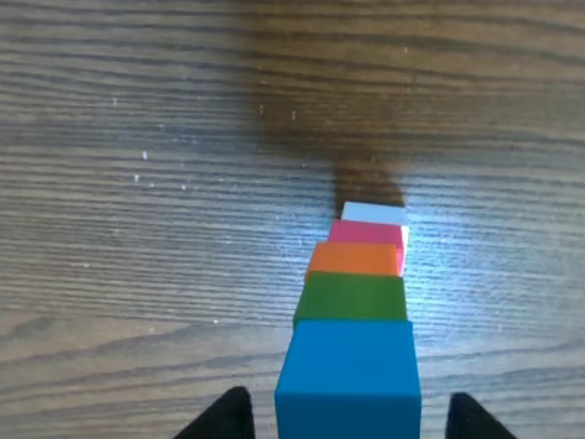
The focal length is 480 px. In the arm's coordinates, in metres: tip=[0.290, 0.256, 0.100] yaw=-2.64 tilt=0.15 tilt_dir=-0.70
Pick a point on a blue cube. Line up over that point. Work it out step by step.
Blue cube: pixel (350, 425)
Where the gripper would land: (349, 415)
Error right in the picture ≈ 0.001 m
Error up in the picture ≈ 0.008 m (as if seen from straight overhead; perspective puts the point's pixel below the landing spot)
Picture right, in the arm's axes = (cos(yaw), sin(yaw)) = (cos(-2.64), sin(-2.64)) = (-0.877, -0.481)
Picture up, in the arm's axes = (-sin(yaw), cos(yaw)) = (0.481, -0.877)
Move = error right × picture right + error up × picture up = 0.001 × (-0.877, -0.481) + 0.008 × (0.481, -0.877) = (0.003, -0.007) m
New position = tip + move = (0.290, 0.256) + (0.003, -0.007) = (0.293, 0.249) m
Length of the move = √(0.003² + (-0.007)²) = 0.008 m
Lined up before moving (within 0.02 m)? 0.008 < 0.02, so yes
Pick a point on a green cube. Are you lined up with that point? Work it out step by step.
Green cube: pixel (350, 299)
Where the gripper would land: (349, 415)
Error right in the picture ≈ -0.002 m
Error up in the picture ≈ 0.016 m
Picture right, in the arm's axes = (cos(yaw), sin(yaw)) = (cos(-2.64), sin(-2.64)) = (-0.877, -0.481)
Picture up, in the arm's axes = (-sin(yaw), cos(yaw)) = (0.481, -0.877)
Move = error right × picture right + error up × picture up = -0.002 × (-0.877, -0.481) + 0.016 × (0.481, -0.877) = (0.009, -0.013) m
New position = tip + move = (0.290, 0.256) + (0.009, -0.013) = (0.299, 0.243) m
Length of the move = √(0.009² + (-0.013)²) = 0.016 m
Lined up (within 0.02 m)? 0.016 < 0.02, so yes
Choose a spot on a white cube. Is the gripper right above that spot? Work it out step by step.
White cube: pixel (373, 215)
Where the gripper would land: (349, 415)
Error right in the picture ≈ 0.002 m
Error up in the picture ≈ 0.016 m
Picture right, in the arm's axes = (cos(yaw), sin(yaw)) = (cos(-2.64), sin(-2.64)) = (-0.877, -0.481)
Picture up, in the arm's axes = (-sin(yaw), cos(yaw)) = (0.481, -0.877)
Move = error right × picture right + error up × picture up = 0.002 × (-0.877, -0.481) + 0.016 × (0.481, -0.877) = (0.006, -0.015) m
New position = tip + move = (0.290, 0.256) + (0.006, -0.015) = (0.296, 0.241) m
Length of the move = √(0.006² + (-0.015)²) = 0.016 m
Lined up (within 0.02 m)? 0.016 < 0.02, so yes
